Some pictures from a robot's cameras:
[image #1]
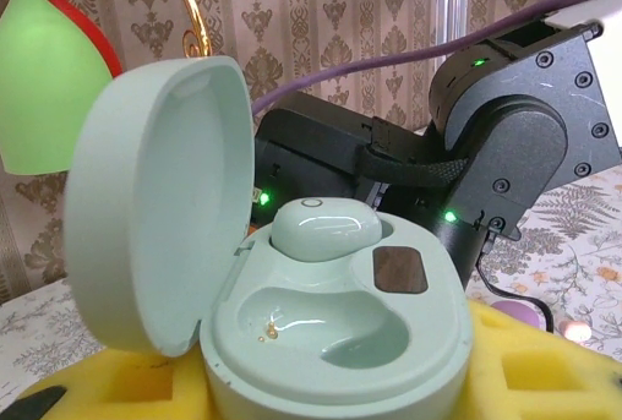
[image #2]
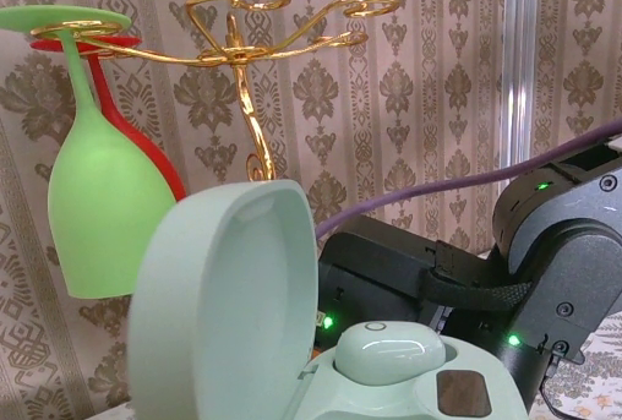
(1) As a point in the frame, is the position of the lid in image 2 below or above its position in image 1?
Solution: below
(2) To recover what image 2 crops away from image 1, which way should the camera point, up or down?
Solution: down
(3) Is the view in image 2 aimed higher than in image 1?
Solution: yes
